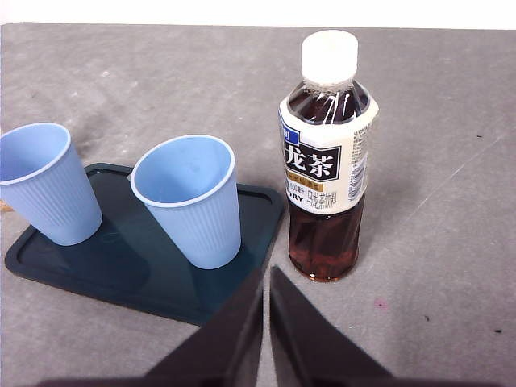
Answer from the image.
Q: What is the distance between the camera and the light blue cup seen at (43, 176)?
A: Approx. 30.6 centimeters.
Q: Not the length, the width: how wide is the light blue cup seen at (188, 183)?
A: Approx. 7.6 centimeters.
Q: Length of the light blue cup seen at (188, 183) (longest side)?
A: Approx. 11.6 centimeters.
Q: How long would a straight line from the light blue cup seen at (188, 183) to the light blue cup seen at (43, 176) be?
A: Approx. 11.9 centimeters.
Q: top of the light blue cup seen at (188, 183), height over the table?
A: Approx. 10.8 centimeters.
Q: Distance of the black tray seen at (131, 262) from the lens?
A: Approx. 35.8 centimeters.
